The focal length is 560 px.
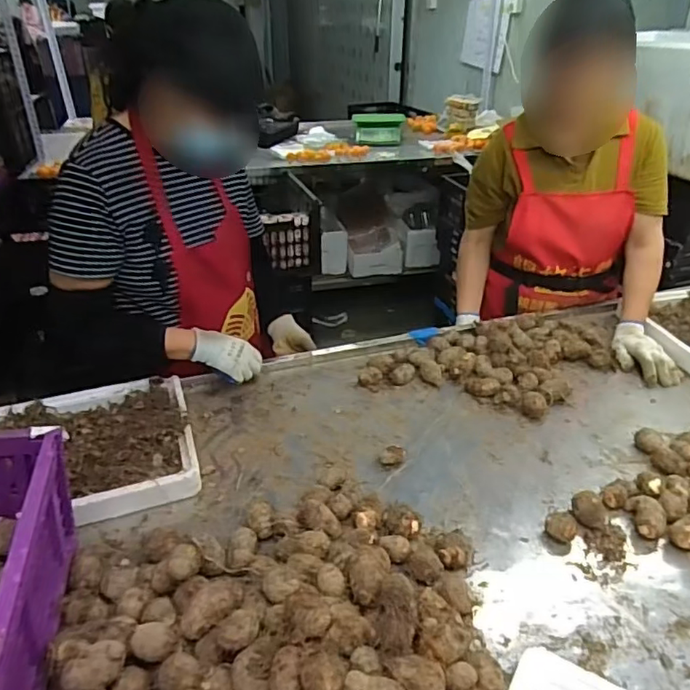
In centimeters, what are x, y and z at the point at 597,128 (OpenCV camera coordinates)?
(53.8, -46.1, 119.1)

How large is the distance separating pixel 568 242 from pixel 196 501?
38.76 inches

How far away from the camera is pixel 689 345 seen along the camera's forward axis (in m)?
1.22

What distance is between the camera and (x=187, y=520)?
33.40 inches

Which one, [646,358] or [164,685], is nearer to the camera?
[164,685]

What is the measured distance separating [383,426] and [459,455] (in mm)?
148

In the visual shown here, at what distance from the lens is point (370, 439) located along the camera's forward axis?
1.00m

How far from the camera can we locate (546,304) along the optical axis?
1.38 m

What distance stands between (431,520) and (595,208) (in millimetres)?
823

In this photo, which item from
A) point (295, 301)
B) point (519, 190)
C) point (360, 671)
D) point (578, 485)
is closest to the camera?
point (360, 671)

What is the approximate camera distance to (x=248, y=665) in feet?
2.03

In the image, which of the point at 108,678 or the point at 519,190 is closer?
the point at 108,678

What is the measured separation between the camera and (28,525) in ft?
1.88

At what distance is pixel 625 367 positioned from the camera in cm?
119.3

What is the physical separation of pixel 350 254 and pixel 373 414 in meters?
1.98

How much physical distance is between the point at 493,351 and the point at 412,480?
39.3 cm

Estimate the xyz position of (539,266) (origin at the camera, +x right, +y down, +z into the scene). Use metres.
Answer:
(0.463, -0.188, 1.333)

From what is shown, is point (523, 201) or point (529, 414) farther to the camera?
point (523, 201)

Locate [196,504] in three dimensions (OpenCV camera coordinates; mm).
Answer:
(-232, 250, 877)

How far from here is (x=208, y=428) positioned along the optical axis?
40.39 inches

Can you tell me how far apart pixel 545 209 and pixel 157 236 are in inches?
33.49

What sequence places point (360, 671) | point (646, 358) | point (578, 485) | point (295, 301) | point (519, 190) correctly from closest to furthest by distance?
point (360, 671) → point (578, 485) → point (646, 358) → point (519, 190) → point (295, 301)

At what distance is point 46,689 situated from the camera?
604 mm
